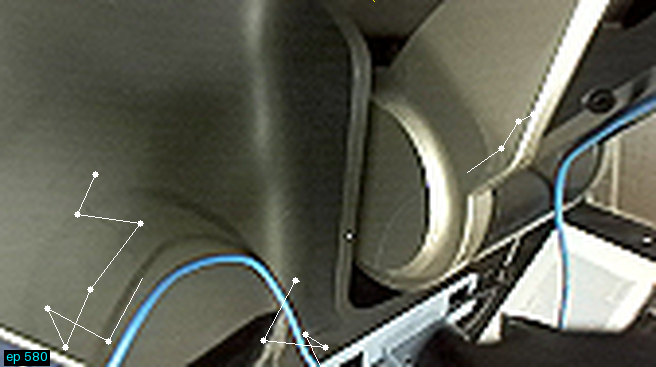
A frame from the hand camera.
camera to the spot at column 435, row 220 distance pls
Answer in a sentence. The estimated depth of the spot at column 435, row 220 from the camera is 17.0 centimeters.
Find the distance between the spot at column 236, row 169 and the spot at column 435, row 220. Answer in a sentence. In the real scene, the spot at column 236, row 169 and the spot at column 435, row 220 are separated by 11.0 centimeters, point to point.
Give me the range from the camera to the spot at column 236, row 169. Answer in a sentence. The distance from the camera to the spot at column 236, row 169 comes out to 19.7 centimeters.
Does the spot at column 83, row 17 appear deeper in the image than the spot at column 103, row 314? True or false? False.
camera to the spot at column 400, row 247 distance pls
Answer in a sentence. Measured from the camera, the spot at column 400, row 247 is 19.2 centimeters away.
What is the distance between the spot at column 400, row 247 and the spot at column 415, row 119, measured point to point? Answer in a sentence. From the spot at column 400, row 247 to the spot at column 415, row 119 it is 7.0 centimeters.
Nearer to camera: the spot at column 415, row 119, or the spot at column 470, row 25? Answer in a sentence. Weighing the spot at column 415, row 119 against the spot at column 470, row 25 for camera distance, the nearer is the spot at column 470, row 25.
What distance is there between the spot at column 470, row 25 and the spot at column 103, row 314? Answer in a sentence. The straight-line distance between the spot at column 470, row 25 and the spot at column 103, row 314 is 21.8 centimeters.
